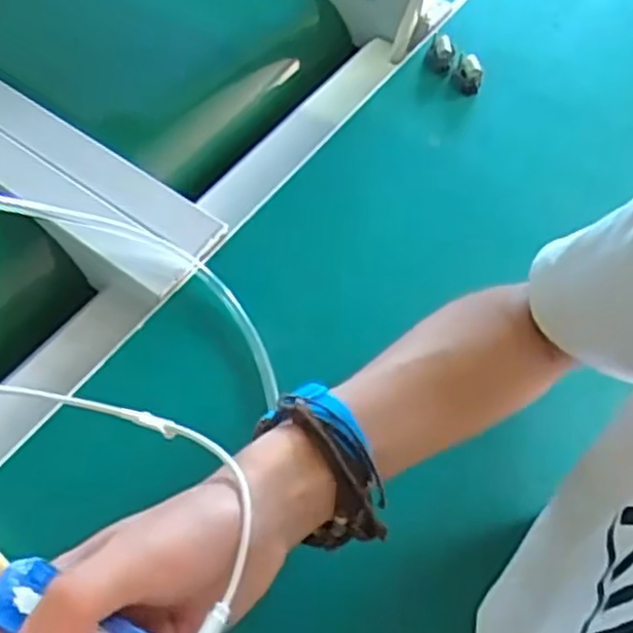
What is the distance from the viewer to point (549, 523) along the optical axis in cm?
41.2

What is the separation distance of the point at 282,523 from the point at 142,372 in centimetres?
21.3

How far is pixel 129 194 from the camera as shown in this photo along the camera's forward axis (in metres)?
0.556

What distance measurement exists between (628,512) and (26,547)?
1.026 ft

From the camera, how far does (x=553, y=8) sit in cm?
72.8

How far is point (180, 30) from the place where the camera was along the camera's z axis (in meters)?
0.798

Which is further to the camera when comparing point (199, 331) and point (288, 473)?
point (199, 331)

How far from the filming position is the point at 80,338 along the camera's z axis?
52.3cm

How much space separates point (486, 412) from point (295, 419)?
0.415ft

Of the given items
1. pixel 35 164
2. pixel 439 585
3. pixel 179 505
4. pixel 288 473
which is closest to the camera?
pixel 179 505

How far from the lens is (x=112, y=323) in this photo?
52.8 centimetres

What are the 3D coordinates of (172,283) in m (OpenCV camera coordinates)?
(-0.102, -0.024, 0.518)

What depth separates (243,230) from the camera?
55.3 cm

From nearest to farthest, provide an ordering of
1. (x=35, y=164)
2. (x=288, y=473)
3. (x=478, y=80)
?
(x=288, y=473), (x=35, y=164), (x=478, y=80)

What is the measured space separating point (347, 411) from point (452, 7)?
49.8cm

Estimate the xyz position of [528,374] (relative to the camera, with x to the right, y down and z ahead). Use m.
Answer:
(0.115, 0.031, 0.425)

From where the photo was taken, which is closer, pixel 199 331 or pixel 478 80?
pixel 199 331

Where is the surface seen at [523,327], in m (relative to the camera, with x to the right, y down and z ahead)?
(0.111, 0.005, 0.421)

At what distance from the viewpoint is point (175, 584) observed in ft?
0.837

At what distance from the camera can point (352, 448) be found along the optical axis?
33.8 cm

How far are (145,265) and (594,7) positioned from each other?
530 millimetres

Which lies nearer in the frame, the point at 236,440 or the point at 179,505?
the point at 179,505

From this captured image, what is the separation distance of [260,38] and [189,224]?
343mm
